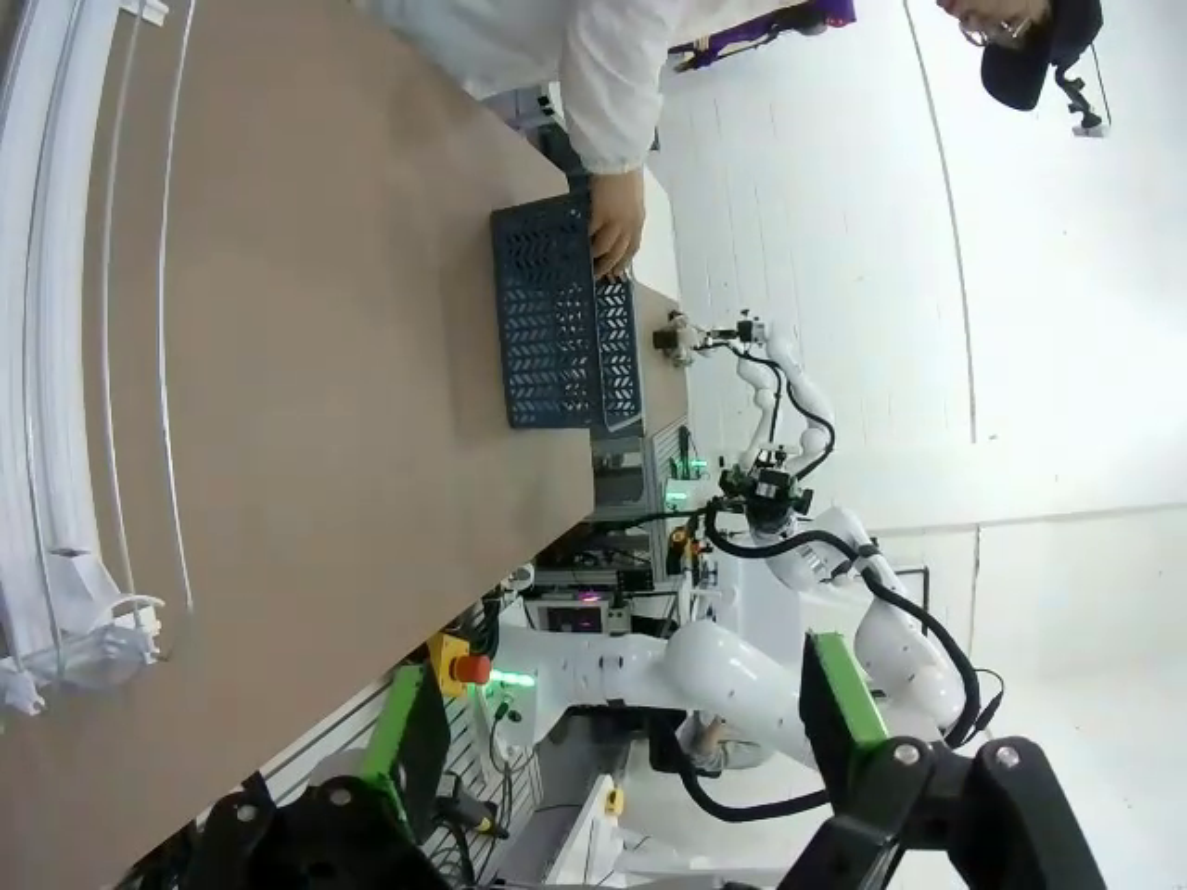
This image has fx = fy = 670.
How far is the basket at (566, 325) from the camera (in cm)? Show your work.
Physical span ≈ 27.1 cm
Edge pixels: (556, 198), (575, 427)
Span in the image = sqrt((575 - 556)^2 + (427 - 198)^2) = 230 px
Depth = focal length * physical span / span in the image = 670 * 27.1 / 230 = 78.9 cm
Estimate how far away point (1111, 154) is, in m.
3.140
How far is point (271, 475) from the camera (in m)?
0.419
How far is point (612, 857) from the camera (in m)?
1.175
